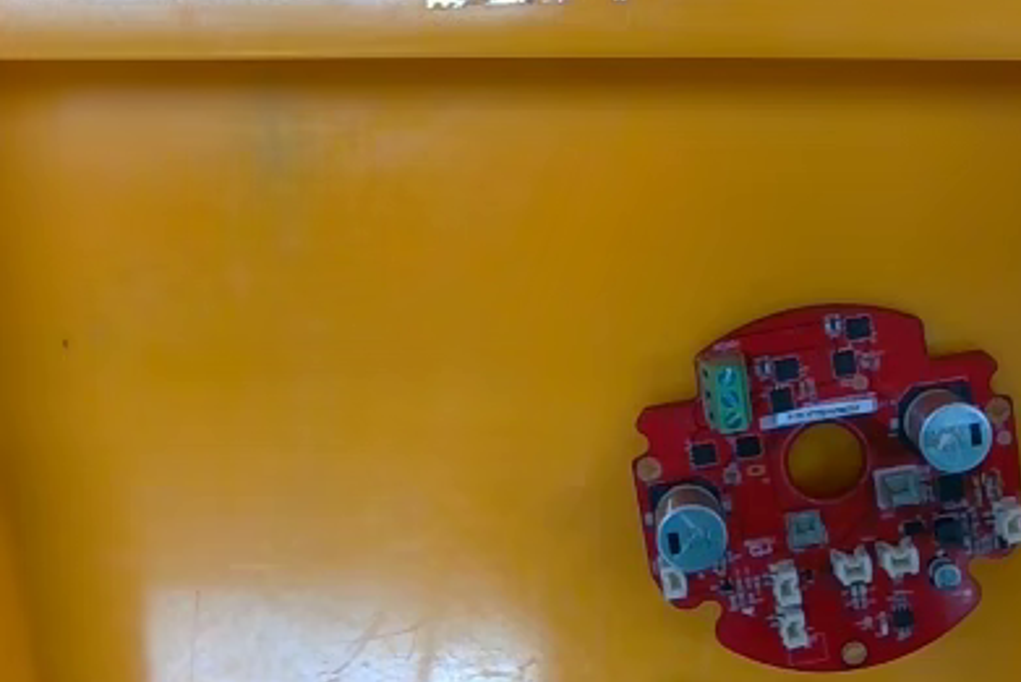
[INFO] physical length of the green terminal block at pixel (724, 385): 1.8 cm.
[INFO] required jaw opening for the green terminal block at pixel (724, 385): 1.1 cm.
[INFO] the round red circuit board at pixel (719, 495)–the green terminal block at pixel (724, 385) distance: 2.8 cm.
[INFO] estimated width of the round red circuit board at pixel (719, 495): 9.2 cm.
